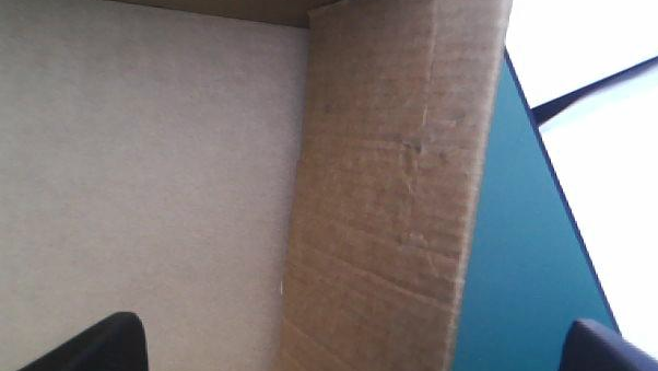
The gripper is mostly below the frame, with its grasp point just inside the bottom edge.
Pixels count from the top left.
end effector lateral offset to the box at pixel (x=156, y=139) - left by 91 mm
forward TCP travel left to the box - 145 mm
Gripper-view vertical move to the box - up
